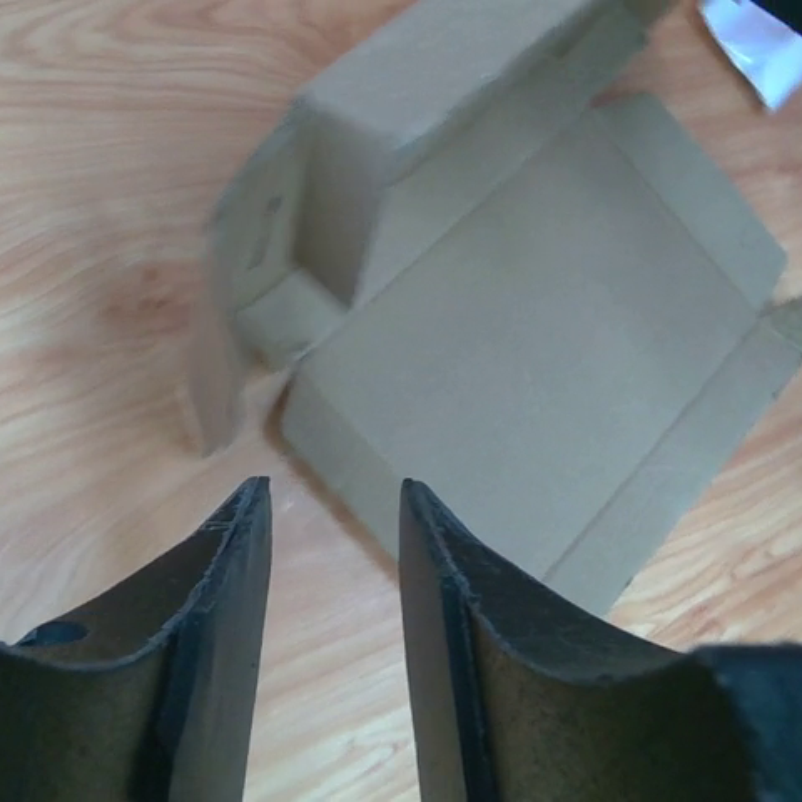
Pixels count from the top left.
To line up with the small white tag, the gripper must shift right.
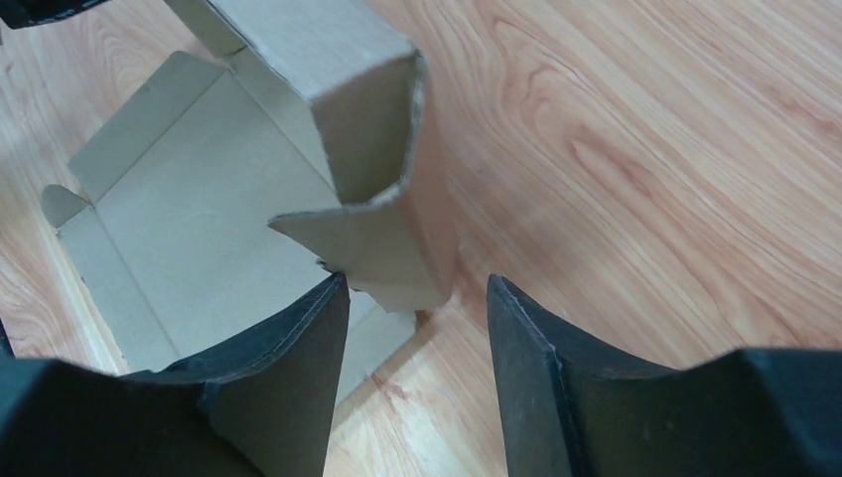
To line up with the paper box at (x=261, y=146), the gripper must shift left.
